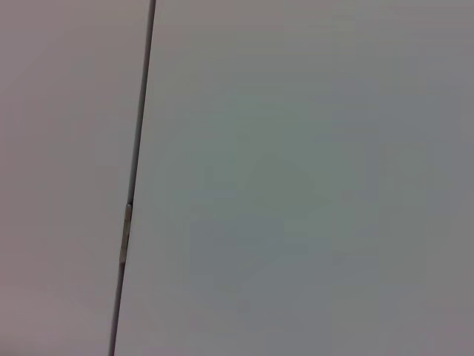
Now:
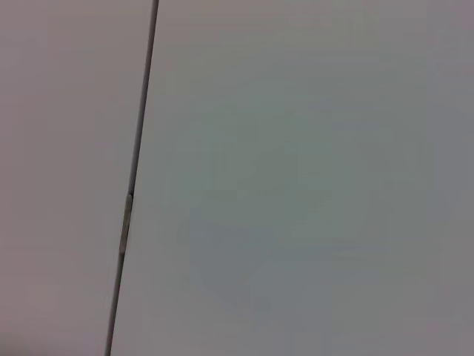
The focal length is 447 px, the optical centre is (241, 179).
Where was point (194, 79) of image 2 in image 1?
[192, 83]
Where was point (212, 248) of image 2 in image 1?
[214, 256]
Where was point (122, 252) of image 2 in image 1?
[122, 262]
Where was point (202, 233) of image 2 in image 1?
[204, 241]
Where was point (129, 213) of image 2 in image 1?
[129, 221]
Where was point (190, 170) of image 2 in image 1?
[190, 176]
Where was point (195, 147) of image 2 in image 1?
[195, 152]
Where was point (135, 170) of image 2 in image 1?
[134, 178]
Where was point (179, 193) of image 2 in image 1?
[180, 199]
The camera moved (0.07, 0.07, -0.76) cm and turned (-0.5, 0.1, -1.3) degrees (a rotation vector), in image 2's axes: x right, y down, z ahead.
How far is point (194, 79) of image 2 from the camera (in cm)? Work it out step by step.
Match in image 1: (192, 83)
Lens distortion: small
Without the rotation = (192, 83) rotated by (0.5, -0.1, 1.3) degrees = (193, 78)
Parallax in x = 193 − 194 = -1 px, too small to triangulate
Estimated depth ≈ 31.1 cm
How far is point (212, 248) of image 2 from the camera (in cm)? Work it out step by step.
Match in image 1: (214, 256)
Lens distortion: small
Without the rotation = (214, 256) rotated by (0.5, -0.1, 1.3) degrees = (212, 251)
Parallax in y = 251 − 248 = 3 px, too small to triangulate
Estimated depth ≈ 32.5 cm
